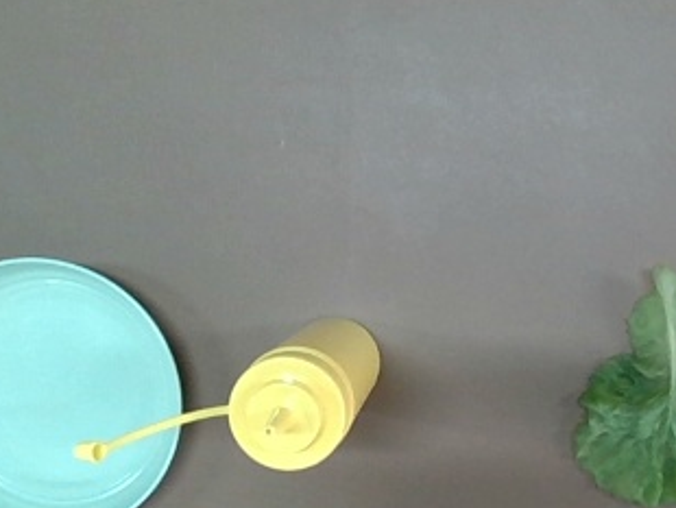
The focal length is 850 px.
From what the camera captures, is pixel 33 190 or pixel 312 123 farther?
pixel 33 190

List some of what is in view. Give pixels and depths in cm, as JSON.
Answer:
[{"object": "lettuce", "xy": [659, 417], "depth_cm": 54.8}]

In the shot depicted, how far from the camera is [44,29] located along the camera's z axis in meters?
0.632

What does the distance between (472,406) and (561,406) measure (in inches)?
2.50

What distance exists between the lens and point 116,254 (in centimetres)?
63.0

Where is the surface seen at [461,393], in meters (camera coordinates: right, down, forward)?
(0.088, 0.099, 0.589)

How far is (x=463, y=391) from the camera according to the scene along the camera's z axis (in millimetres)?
589

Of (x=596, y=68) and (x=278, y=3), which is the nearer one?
(x=596, y=68)

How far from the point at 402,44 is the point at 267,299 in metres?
0.200

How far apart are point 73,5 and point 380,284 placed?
284mm

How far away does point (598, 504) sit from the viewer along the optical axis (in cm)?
57.5

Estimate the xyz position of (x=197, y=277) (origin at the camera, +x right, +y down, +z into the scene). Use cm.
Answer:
(-9.7, 1.8, 62.0)

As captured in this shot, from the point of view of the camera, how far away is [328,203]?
0.601m

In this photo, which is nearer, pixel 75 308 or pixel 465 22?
pixel 465 22

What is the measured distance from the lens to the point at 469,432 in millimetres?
589

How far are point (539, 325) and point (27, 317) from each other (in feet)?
1.187

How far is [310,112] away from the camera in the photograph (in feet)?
1.969

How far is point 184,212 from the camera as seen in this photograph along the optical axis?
2.034 ft
